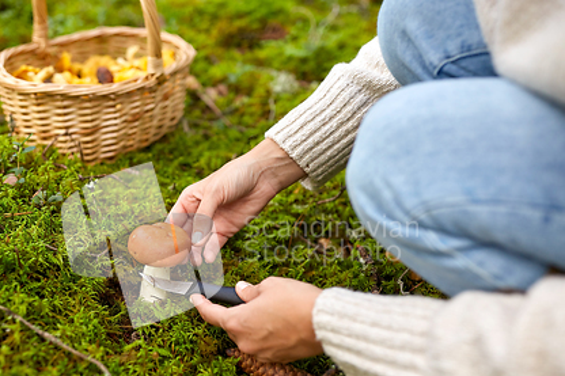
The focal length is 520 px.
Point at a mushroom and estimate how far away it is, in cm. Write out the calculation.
Location: (158, 253)
Edges: (148, 300), (163, 223)
Size in pixels = sqrt((163 - 148)**2 + (300 - 223)**2) = 78 px
Real size ~ 8.3 cm
Distance = focal length * real size / size in pixels = 520 * 8.3 / 78 = 55.3 cm
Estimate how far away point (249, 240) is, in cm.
68.7
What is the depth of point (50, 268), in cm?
56.6
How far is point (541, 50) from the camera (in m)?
0.37
